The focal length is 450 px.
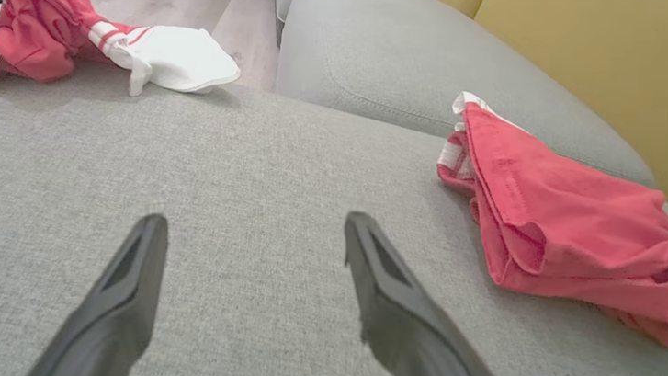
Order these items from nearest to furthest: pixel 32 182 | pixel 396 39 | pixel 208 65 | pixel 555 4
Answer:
pixel 32 182 → pixel 208 65 → pixel 396 39 → pixel 555 4

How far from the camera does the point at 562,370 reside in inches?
9.31

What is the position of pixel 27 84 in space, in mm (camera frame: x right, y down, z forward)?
(-219, -75, 290)

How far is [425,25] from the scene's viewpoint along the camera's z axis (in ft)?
3.235

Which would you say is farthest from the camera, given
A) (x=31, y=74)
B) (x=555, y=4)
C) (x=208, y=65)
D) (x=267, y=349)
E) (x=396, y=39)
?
(x=555, y=4)

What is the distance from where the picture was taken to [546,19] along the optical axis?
1.247 m

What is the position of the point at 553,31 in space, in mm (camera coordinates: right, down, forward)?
(534, -385, 1203)

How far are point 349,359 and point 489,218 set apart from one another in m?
0.130

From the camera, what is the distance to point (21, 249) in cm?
17.8

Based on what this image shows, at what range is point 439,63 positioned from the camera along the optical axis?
76.6 cm

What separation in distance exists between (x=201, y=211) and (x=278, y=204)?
0.158 feet

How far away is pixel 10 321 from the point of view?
153 millimetres

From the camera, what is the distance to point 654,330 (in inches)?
10.73

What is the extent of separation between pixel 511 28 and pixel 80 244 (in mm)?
1449

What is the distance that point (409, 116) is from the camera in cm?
63.6

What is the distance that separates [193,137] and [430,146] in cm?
22.6

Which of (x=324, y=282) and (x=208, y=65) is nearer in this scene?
(x=324, y=282)

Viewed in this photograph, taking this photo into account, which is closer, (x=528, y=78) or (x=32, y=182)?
(x=32, y=182)

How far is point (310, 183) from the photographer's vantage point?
29.5 cm

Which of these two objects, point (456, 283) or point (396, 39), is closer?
point (456, 283)

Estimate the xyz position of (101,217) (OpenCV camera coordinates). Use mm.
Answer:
(-115, 15, 208)

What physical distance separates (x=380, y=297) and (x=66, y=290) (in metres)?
0.150

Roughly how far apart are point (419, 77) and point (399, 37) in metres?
0.179
